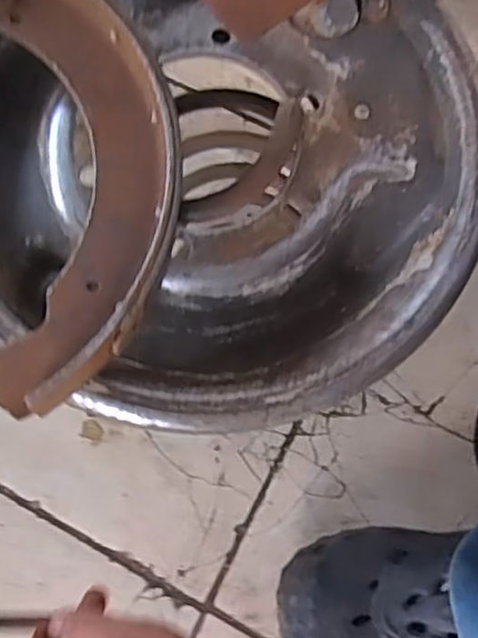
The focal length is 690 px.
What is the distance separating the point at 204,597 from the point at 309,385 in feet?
1.120

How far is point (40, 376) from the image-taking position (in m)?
0.268

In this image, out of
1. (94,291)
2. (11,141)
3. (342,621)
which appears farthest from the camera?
(342,621)

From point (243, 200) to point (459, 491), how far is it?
380mm

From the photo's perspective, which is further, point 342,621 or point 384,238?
point 342,621

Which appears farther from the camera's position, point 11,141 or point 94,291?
point 11,141

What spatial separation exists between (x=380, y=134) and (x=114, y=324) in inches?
6.49

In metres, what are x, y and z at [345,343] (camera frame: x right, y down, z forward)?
(0.046, 0.010, 0.312)

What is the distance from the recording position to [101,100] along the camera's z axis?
301 mm

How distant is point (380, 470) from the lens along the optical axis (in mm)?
601

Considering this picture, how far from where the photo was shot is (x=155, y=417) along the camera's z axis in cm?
29.2

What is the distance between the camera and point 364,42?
34.7 centimetres

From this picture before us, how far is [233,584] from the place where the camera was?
1.890ft

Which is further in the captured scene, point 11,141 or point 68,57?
point 11,141

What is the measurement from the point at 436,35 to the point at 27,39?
0.644 ft

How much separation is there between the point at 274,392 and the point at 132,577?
0.341m

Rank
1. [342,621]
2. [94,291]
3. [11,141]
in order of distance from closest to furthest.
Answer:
[94,291] → [11,141] → [342,621]

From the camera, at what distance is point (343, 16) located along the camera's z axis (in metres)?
0.341

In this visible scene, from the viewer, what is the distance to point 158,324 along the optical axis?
12.50 inches

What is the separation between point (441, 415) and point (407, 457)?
0.156 feet

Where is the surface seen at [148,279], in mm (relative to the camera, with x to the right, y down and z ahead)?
(-36, -16, 266)

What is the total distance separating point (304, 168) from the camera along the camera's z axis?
329 millimetres

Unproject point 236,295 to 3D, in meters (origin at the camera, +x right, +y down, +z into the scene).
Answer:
(-0.002, -0.011, 0.321)
